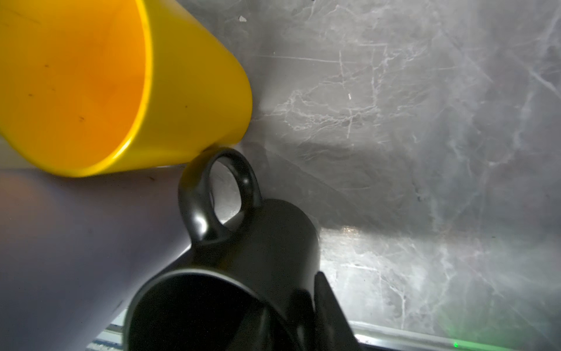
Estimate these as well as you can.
- less depth (the tumbler near column 75, row 242 vs the surface at column 394, row 110): tumbler near column 75, row 242
- distance from the surface at column 394, row 110 to the tumbler near column 75, row 242 (cm): 18
- measured depth of the surface at column 376, row 164 (cm): 15
- the yellow mug near column 91, row 85 z distance from camera (cm): 11
- camera depth of the surface at column 377, row 162 (cm): 15
- estimated depth of the surface at column 461, row 298 (cm): 15
- point-to-point distance the surface at column 94, row 68–the yellow mug near column 91, row 85 (cm): 1
- the surface at column 81, row 105 camera distance (cm): 10
